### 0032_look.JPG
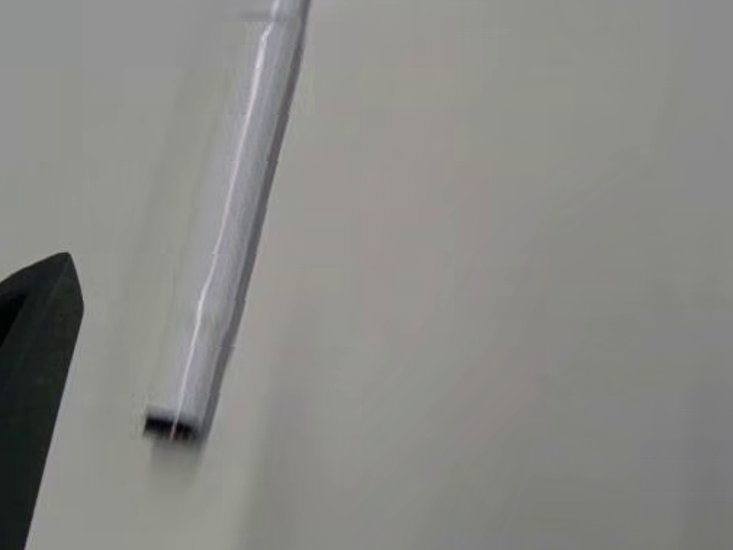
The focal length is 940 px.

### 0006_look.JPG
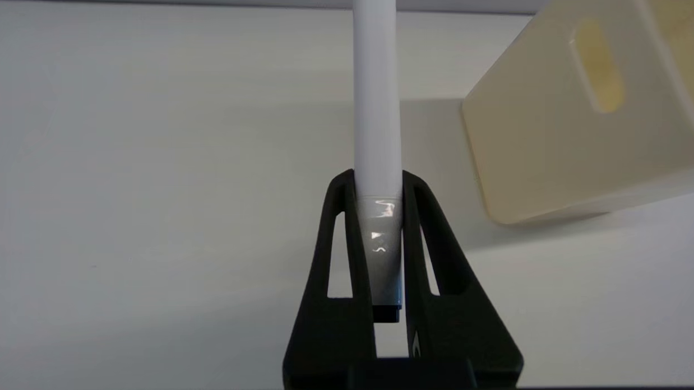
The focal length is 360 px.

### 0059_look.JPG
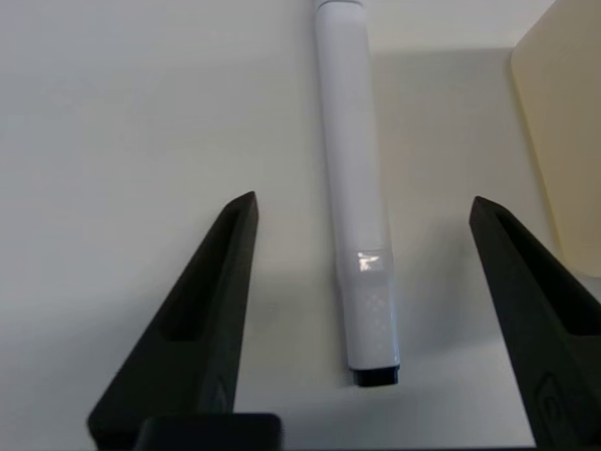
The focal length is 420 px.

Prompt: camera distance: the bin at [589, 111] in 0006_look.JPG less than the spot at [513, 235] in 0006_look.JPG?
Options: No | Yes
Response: Yes

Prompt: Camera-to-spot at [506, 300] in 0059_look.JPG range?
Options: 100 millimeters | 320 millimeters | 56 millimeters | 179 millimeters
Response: 100 millimeters

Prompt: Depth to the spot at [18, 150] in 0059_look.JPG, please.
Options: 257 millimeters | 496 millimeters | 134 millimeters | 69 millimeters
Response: 134 millimeters

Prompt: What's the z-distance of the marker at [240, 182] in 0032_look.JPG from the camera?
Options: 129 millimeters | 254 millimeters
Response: 254 millimeters

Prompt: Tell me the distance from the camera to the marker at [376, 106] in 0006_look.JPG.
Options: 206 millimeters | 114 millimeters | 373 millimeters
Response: 114 millimeters

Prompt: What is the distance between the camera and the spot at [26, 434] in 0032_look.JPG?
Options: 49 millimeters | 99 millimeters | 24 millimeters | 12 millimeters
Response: 99 millimeters

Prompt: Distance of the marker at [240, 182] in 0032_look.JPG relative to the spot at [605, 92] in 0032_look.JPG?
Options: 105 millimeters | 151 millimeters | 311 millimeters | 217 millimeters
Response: 105 millimeters

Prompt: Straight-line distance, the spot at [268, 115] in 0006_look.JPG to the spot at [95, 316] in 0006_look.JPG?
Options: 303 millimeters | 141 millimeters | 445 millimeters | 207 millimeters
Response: 141 millimeters

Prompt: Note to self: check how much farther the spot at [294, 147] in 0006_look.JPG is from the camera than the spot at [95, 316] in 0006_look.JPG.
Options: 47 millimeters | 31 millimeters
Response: 47 millimeters

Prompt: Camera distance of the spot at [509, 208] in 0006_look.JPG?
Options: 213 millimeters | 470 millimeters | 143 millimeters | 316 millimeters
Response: 213 millimeters

